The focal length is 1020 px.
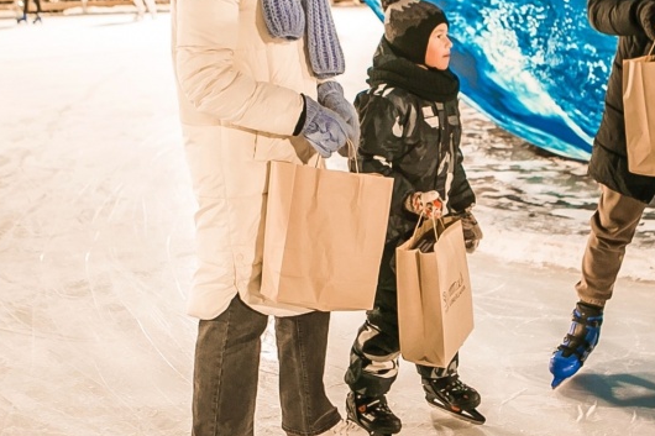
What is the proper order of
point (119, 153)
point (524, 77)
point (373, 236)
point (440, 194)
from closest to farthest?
point (373, 236)
point (440, 194)
point (524, 77)
point (119, 153)

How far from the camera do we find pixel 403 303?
261 centimetres

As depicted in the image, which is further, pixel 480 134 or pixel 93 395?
pixel 480 134

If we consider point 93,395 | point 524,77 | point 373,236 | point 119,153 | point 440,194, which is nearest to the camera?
point 373,236

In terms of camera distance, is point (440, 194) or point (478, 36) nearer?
point (440, 194)

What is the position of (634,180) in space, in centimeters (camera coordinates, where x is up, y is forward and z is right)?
(11, 297, 91)

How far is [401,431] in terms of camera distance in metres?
3.01

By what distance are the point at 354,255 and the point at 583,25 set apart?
7.37 ft

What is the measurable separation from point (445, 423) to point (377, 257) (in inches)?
35.6

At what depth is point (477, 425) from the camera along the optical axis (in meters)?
3.03

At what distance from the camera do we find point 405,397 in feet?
10.7

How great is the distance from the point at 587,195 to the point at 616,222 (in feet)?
6.92

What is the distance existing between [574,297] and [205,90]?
215cm

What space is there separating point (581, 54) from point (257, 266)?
7.38 ft

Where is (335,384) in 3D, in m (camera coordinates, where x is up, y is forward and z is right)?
(-0.53, 3.37, 0.03)

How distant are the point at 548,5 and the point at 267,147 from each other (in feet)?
6.95

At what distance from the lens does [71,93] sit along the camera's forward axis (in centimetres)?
927

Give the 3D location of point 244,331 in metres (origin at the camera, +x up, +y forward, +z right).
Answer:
(-0.28, 2.59, -0.20)

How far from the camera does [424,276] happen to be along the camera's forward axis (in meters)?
2.57

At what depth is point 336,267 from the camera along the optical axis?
2.33 m

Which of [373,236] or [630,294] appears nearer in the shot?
[373,236]

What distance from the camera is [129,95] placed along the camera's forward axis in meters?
9.14

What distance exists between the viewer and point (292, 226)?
2.31 metres
